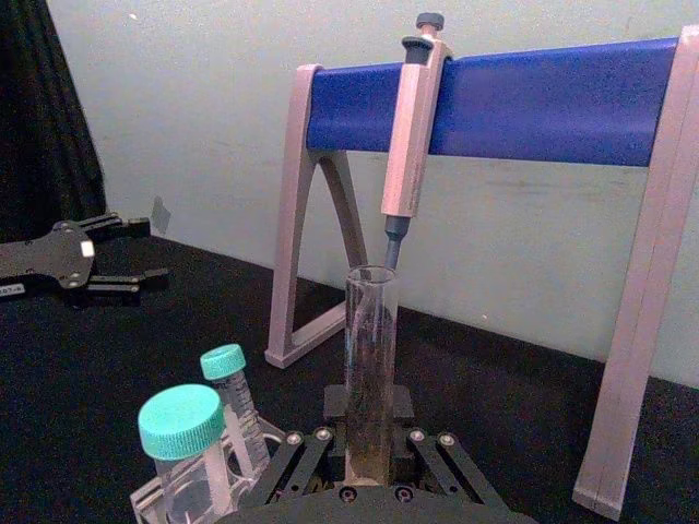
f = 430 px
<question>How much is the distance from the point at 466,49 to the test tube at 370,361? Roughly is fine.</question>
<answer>Roughly 360 millimetres</answer>
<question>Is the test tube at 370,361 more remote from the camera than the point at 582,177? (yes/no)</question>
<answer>No</answer>
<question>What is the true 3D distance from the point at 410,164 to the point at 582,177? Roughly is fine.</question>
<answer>Roughly 178 millimetres</answer>
